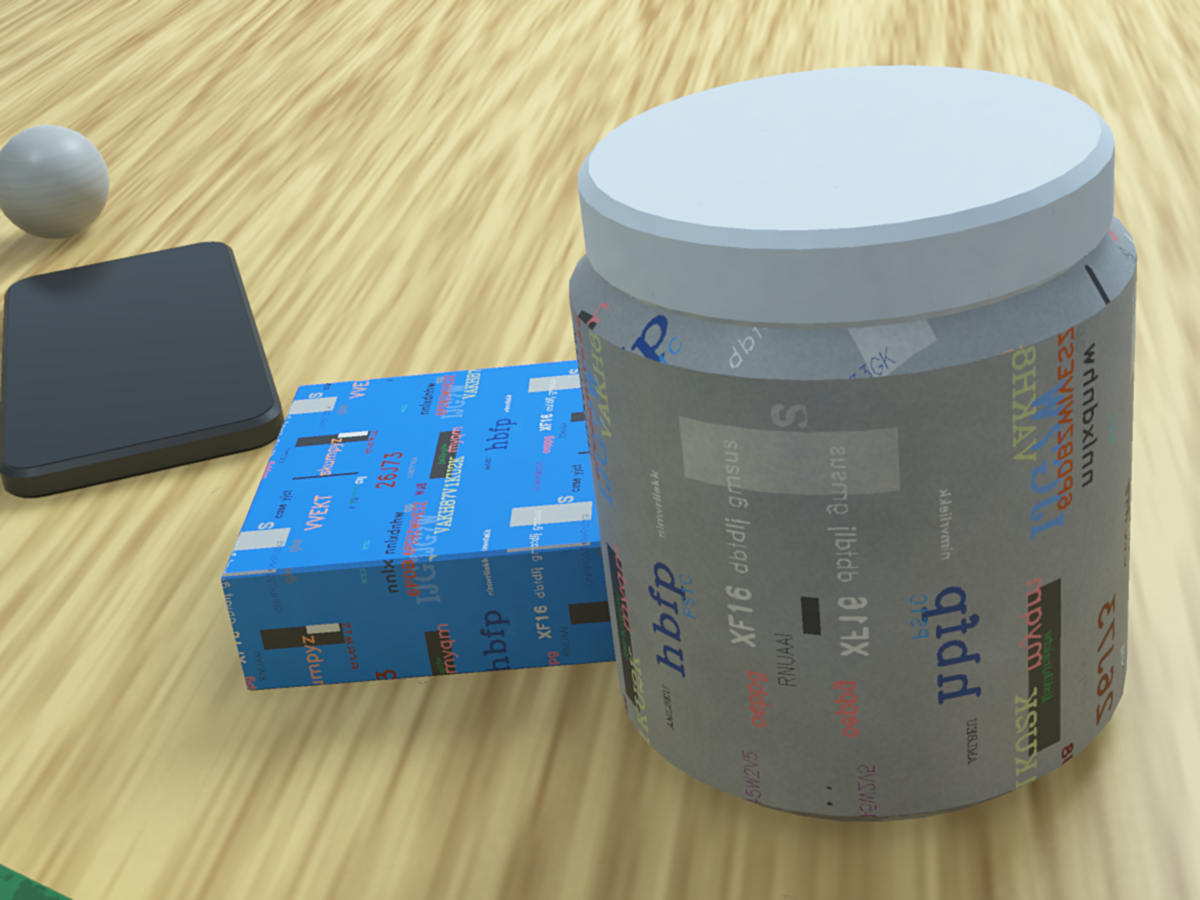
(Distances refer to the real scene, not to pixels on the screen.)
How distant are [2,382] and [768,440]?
0.943 feet

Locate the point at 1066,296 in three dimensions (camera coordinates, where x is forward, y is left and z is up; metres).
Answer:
(0.257, -0.067, 0.022)

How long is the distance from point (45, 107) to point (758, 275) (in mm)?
583

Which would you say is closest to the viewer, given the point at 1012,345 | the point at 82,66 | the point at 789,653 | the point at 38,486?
the point at 1012,345

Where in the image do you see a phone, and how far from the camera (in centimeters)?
(131, 371), 47.1 centimeters

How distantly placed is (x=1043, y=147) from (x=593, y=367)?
74 mm

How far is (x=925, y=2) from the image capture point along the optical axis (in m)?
0.748

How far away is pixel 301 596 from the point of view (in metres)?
0.334

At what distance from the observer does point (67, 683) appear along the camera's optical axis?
1.163 ft

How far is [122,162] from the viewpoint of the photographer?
67.2 cm

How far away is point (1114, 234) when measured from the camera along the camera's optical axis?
0.900 ft

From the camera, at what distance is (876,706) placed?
0.894ft

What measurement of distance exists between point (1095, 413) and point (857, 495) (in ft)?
0.129

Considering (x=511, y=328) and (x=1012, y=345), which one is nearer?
(x=1012, y=345)

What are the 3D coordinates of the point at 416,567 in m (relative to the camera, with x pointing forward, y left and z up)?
(0.330, 0.034, -0.022)

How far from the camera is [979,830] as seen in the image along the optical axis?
0.937 ft

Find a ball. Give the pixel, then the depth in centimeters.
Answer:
(52, 181), 57.8 centimeters

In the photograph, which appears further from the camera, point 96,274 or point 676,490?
point 96,274

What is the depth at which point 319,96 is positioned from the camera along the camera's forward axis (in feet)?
2.375
